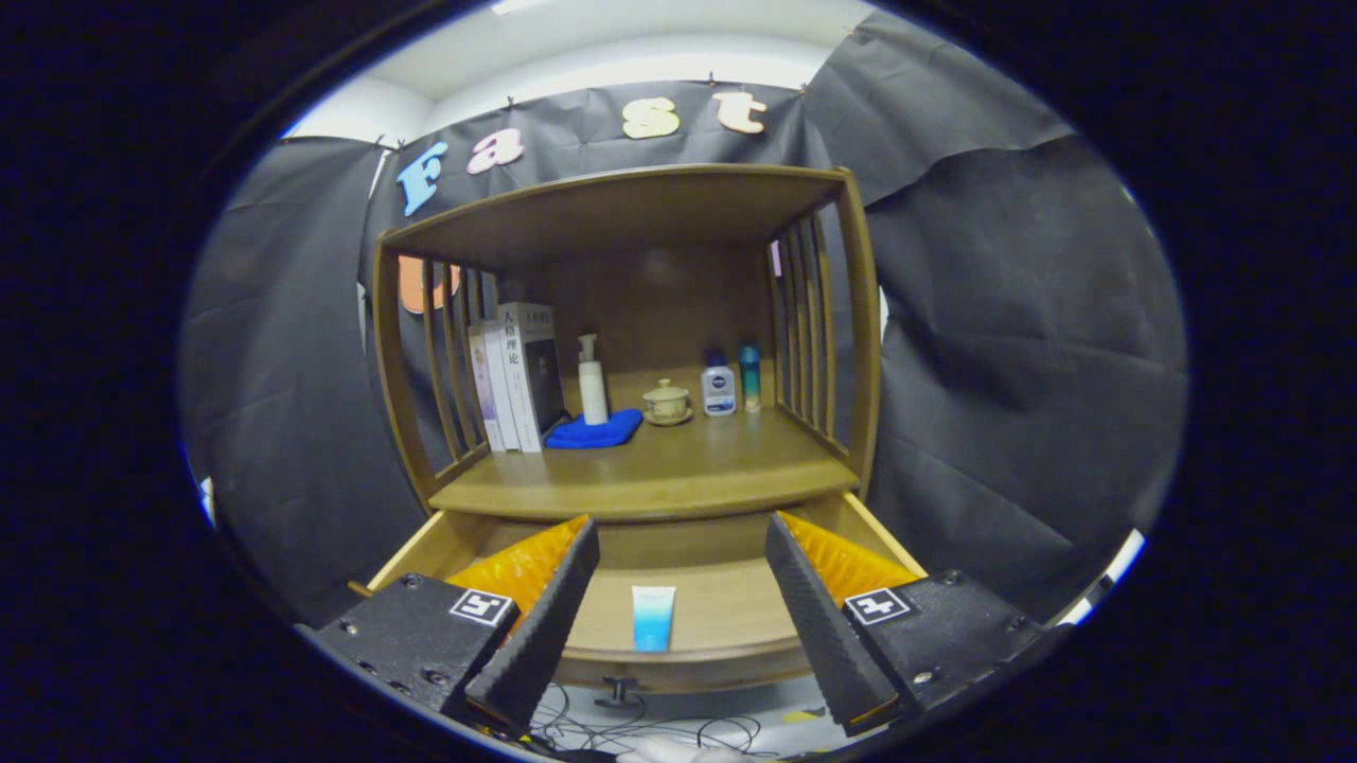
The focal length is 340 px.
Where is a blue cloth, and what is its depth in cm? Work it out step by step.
Location: (577, 436)
Endpoints: (547, 438), (639, 424)
Apparent size = sqrt((639 - 547)**2 + (438 - 424)**2) = 93 px
Real size ~ 15.7 cm
Distance = focal length * real size / apparent size = 340 * 15.7 / 93 = 57.4 cm
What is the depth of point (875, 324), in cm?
28.7
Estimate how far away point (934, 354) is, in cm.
70.4
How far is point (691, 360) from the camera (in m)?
0.648
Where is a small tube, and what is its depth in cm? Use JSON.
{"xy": [652, 597], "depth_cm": 29.7}
